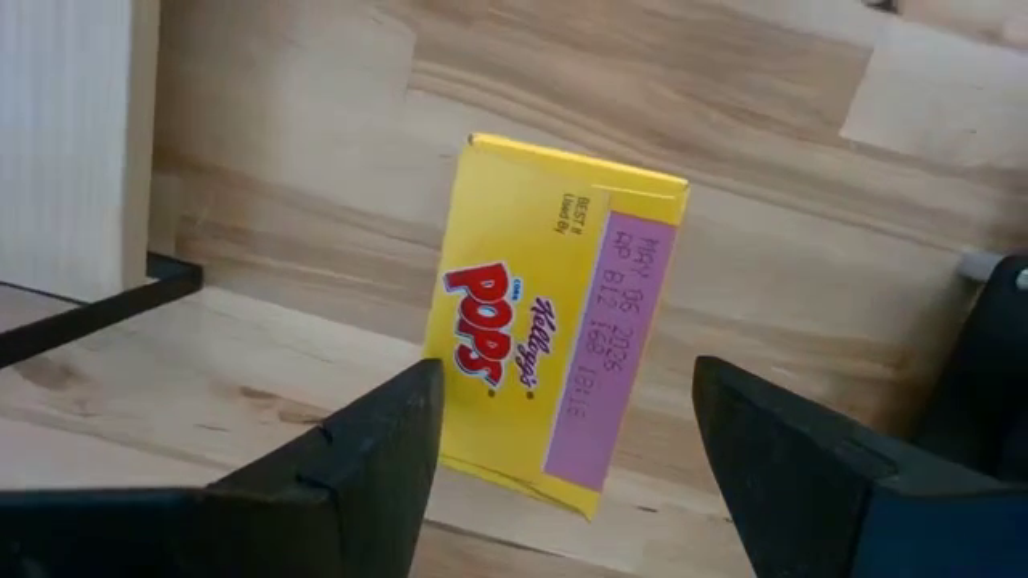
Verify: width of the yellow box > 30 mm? yes
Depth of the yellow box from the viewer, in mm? 100 mm
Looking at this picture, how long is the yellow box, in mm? 70 mm
